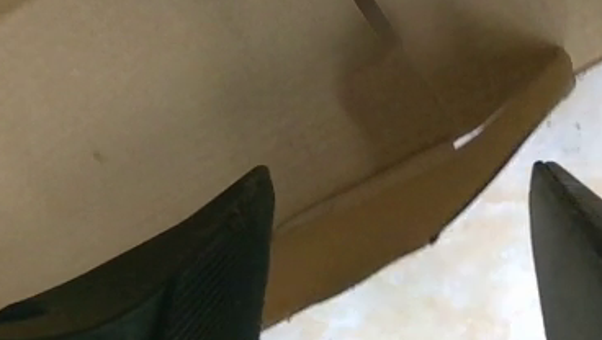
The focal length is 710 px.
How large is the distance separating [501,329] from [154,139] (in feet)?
0.409

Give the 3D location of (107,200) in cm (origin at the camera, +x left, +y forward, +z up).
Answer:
(5.6, 22.2, -0.8)

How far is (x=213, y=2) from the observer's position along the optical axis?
0.629 ft

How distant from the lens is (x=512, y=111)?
0.601ft

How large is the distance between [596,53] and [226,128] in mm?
107

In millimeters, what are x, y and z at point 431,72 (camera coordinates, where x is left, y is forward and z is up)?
(-37, 194, 27)

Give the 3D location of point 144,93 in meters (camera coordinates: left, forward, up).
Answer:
(0.043, 0.206, 0.022)

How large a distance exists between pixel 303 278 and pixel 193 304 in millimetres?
87

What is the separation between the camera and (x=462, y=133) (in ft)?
0.654

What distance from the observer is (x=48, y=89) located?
0.683 ft

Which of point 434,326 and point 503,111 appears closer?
point 503,111

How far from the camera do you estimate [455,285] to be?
0.225m

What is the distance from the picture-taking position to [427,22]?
0.187m

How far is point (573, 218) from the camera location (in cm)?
11.2

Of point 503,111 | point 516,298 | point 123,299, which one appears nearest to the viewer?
point 123,299

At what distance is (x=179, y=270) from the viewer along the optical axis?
0.093 m

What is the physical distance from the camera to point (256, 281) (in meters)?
0.129

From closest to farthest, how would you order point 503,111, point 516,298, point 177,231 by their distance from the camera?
point 177,231 < point 503,111 < point 516,298

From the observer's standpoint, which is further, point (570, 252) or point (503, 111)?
point (503, 111)

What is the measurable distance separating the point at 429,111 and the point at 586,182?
0.053 metres

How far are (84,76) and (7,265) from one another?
0.229ft

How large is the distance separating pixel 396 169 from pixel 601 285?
113 millimetres
